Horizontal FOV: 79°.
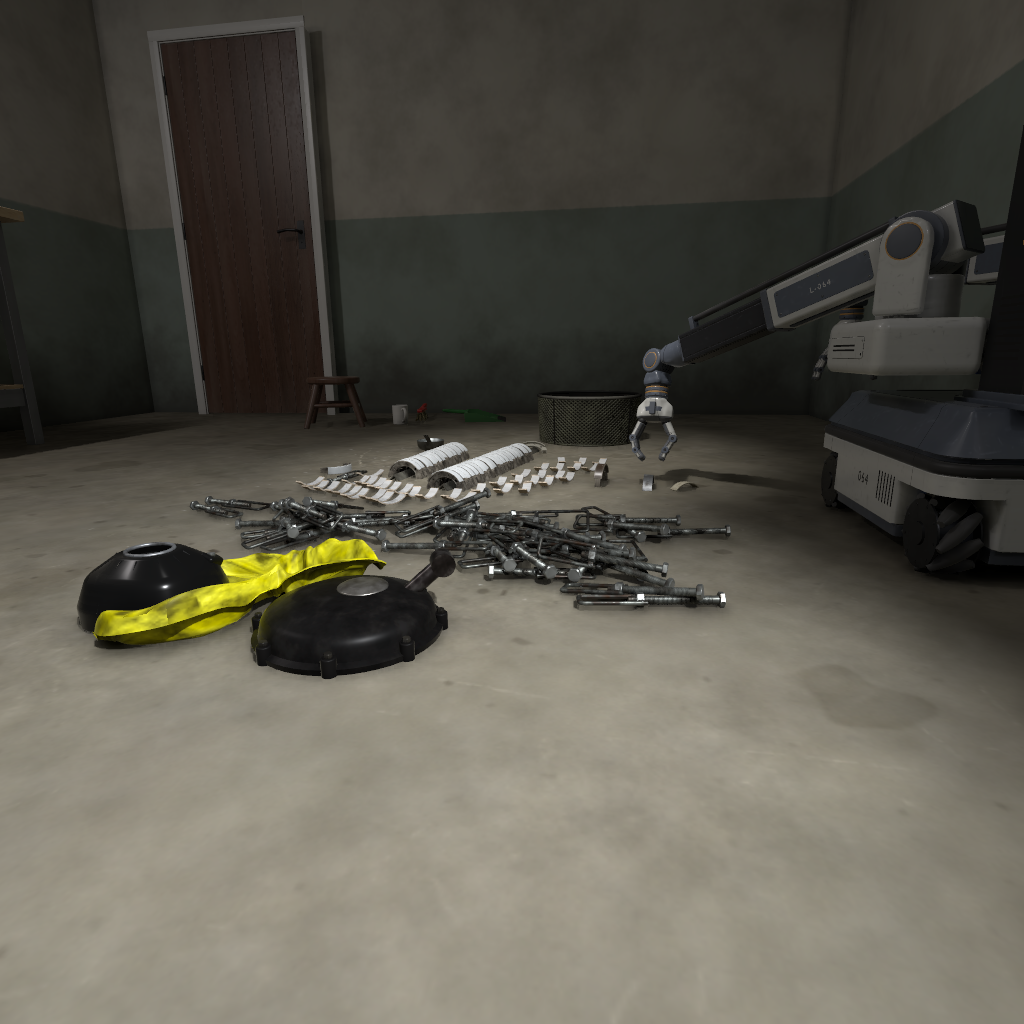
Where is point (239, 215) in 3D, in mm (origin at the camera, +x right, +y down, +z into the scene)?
(-1549, -1685, 3515)

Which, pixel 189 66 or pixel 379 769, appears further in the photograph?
pixel 189 66

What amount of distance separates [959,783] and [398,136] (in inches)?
149.36

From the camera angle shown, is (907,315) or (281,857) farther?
(907,315)

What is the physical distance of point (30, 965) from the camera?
36.3 centimetres

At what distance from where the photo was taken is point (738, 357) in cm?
338.4

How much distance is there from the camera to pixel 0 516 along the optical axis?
4.589 feet

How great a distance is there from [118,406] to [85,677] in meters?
3.67

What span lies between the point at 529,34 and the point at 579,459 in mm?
2562

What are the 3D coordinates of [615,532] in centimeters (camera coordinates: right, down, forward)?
(20.4, 4.0, 122.1)

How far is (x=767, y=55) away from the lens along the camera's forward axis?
3.02 metres

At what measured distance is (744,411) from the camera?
11.312 ft

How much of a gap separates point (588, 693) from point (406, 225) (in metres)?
3.43

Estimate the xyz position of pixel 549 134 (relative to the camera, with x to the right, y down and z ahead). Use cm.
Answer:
(19.8, -199.0, 326.0)

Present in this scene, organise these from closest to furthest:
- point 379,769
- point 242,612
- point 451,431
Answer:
point 379,769 < point 242,612 < point 451,431

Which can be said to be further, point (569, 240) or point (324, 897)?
point (569, 240)

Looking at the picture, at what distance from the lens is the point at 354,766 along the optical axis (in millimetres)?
535

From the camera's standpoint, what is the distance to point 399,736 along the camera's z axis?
57.6 cm

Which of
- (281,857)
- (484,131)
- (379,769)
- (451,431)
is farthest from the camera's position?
(484,131)

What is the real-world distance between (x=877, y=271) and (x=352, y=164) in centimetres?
319.2

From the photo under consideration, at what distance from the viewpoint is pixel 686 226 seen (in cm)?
326.5

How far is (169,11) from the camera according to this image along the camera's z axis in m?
3.40

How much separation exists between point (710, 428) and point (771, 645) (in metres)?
2.26
